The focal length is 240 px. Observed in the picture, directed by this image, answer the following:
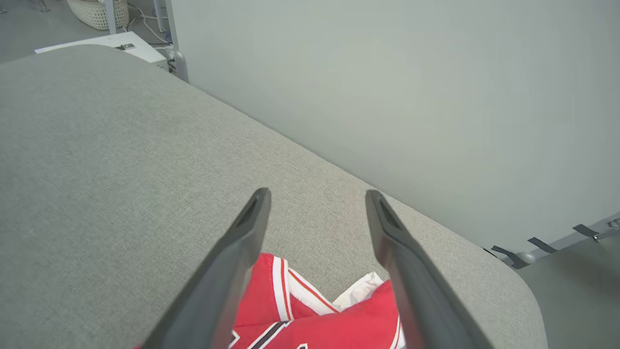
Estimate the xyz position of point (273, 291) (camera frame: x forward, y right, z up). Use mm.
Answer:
(237, -35, -118)

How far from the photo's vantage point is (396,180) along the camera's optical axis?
25.72 inches

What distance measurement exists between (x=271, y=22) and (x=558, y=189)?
27.98 inches

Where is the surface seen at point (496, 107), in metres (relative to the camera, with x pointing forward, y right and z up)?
(0.432, 0.349, 0.123)

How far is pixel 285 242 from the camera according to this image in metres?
0.318

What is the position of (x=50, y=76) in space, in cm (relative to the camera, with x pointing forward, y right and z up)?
(41.3, -47.6, 17.9)

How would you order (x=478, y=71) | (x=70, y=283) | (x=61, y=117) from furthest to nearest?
(x=478, y=71) → (x=61, y=117) → (x=70, y=283)

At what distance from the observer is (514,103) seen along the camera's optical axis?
41.3 centimetres

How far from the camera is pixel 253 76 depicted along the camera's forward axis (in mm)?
678

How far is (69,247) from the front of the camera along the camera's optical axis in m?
0.255

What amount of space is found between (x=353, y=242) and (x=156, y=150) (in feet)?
1.067

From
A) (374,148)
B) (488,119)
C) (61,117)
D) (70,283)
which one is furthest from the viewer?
(374,148)

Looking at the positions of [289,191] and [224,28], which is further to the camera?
[224,28]

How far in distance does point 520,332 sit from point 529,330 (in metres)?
0.023

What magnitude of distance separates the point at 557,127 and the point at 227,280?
0.582 m

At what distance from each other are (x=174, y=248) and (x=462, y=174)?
0.590 metres

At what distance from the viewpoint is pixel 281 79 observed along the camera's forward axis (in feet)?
2.078

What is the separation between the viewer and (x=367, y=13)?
43.9cm

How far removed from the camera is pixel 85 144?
1.102 feet

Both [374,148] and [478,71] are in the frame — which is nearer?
[478,71]

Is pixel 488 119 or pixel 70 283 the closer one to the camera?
pixel 70 283

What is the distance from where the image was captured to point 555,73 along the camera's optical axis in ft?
1.175

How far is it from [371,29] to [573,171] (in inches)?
18.58
